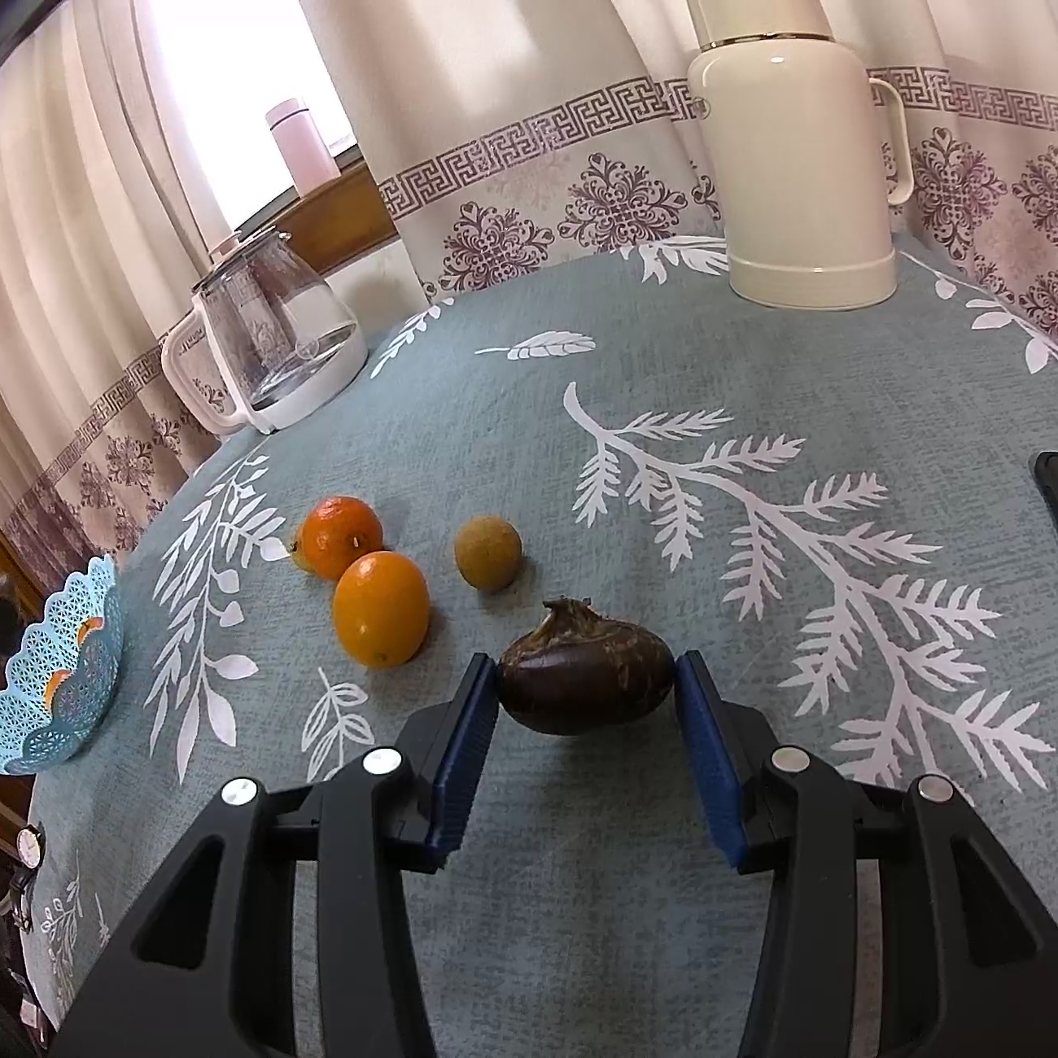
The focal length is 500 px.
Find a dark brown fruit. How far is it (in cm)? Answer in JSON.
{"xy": [583, 670], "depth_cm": 10.6}
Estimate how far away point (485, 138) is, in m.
0.415
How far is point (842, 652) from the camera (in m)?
0.126
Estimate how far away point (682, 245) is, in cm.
39.7
